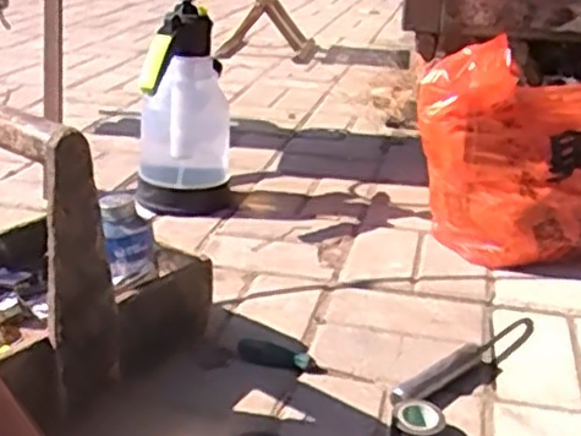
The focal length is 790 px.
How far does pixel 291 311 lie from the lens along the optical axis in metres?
0.946

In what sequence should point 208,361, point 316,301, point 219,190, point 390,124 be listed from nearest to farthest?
1. point 208,361
2. point 316,301
3. point 219,190
4. point 390,124

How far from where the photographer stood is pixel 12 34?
2.347 m

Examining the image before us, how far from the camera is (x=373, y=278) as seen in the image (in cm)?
102.6

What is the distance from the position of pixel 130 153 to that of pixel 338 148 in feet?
1.365

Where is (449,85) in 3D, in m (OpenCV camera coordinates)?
(0.211, -0.176, 1.037)

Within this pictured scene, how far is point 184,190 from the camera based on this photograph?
1214 mm

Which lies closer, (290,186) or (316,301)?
(316,301)

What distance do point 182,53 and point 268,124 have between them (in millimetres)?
524

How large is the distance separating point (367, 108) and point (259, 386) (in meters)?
1.070

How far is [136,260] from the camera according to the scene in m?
0.790

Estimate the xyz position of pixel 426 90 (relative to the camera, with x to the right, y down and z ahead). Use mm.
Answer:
(185, -174, 1062)

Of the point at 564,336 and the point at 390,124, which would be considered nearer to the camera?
the point at 564,336

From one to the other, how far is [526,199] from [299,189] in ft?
1.463

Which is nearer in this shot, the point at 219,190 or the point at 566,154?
the point at 566,154

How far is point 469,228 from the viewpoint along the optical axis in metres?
1.061

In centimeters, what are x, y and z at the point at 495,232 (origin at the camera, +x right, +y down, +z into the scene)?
(27.5, 1.9, 104.5)

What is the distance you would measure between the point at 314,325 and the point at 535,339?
0.256 meters

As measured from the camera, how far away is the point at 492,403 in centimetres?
78.8

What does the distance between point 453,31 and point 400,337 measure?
90.6 cm

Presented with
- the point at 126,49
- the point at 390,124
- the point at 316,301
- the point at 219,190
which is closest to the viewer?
the point at 316,301

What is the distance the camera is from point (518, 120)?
3.435ft

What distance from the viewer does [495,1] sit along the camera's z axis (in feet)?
5.259
